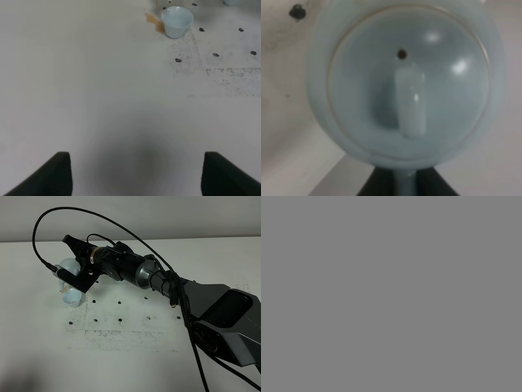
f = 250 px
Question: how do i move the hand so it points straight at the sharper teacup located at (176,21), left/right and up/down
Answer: 8.2 centimetres right and 2.6 centimetres up

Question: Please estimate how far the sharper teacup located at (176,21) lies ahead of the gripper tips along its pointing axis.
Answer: 39.2 centimetres

